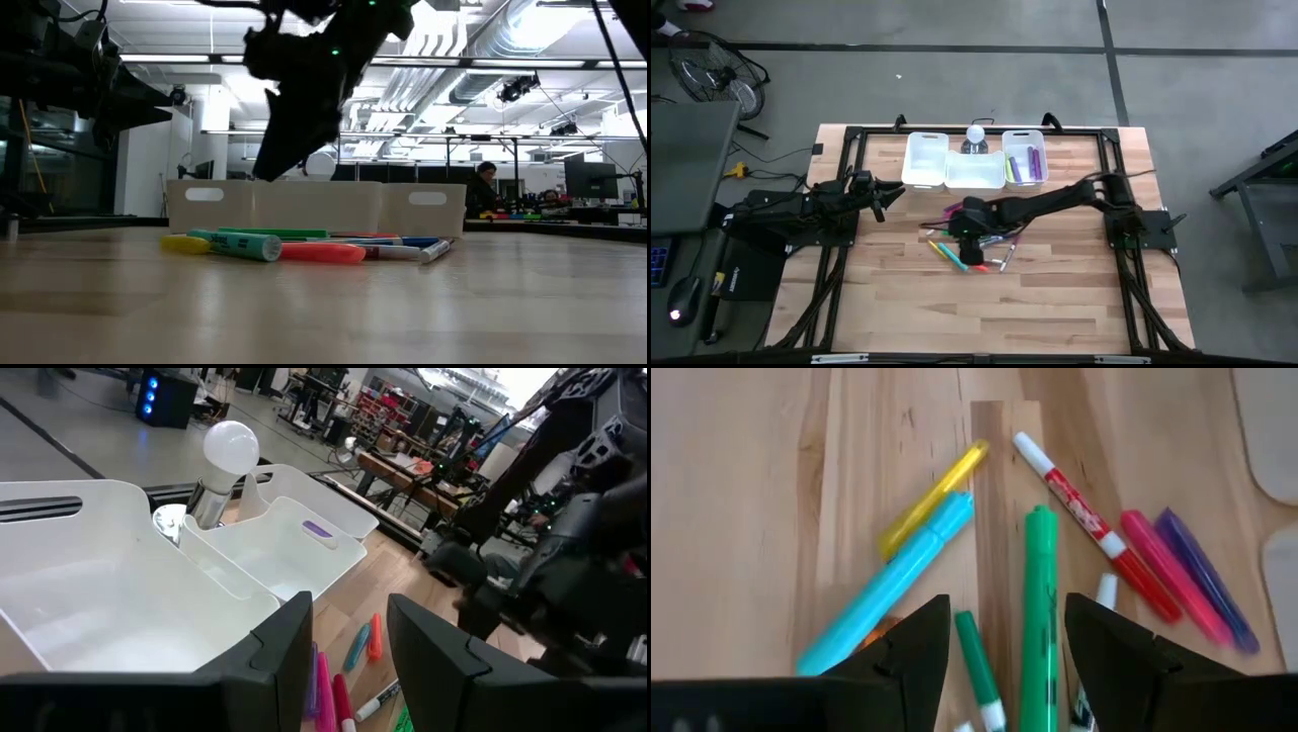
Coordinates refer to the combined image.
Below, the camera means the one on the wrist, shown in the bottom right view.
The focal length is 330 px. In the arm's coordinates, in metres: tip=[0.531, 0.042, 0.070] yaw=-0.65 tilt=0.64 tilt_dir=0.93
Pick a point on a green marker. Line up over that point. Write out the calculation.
Green marker: at (1040, 610)
Spot straight below the gripper: (1001, 621)
Error right in the image ≈ 0.019 m
Error up in the image ≈ 0.005 m
Image right, in the arm's axes = (cos(yaw), sin(yaw)) = (cos(-0.65), sin(-0.65)) = (0.796, -0.605)
Image up, in the arm's axes = (-sin(yaw), cos(yaw)) = (0.605, 0.796)
Move = error right · image right + error up · image up = 0.019 · (0.796, -0.605) + 0.005 · (0.605, 0.796) = (0.018, -0.008) m
New position = tip + move = (0.531, 0.042) + (0.018, -0.008) = (0.549, 0.034) m
Distance to move = √(0.018² + (-0.008)²) = 0.01970 m
Already lined up (within 0.02 m)? 0.01970 < 0.02, so yes
